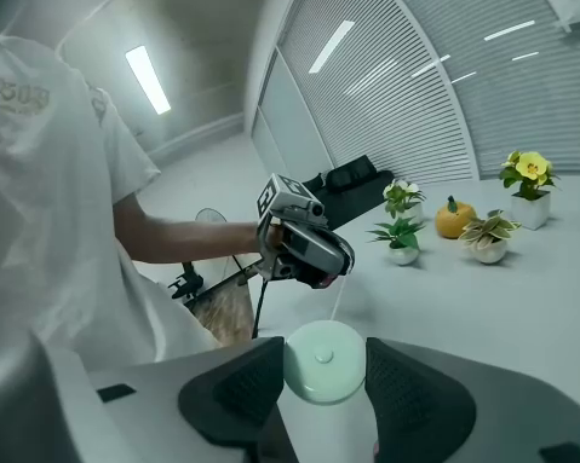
Straight-line distance, the point at (206, 139) to the tape measure at (322, 358): 4.18 m.
The distance separating the point at (246, 271) and the point at (336, 96) is roughly 3.17 m.
Seen from the camera, the tape measure at (322, 358) lies at a depth of 0.09 m.
Straight-line distance, the point at (282, 183) to the point at (251, 100): 3.08 m.
The estimated depth of the point at (206, 139) from the camera is 3.41 m.
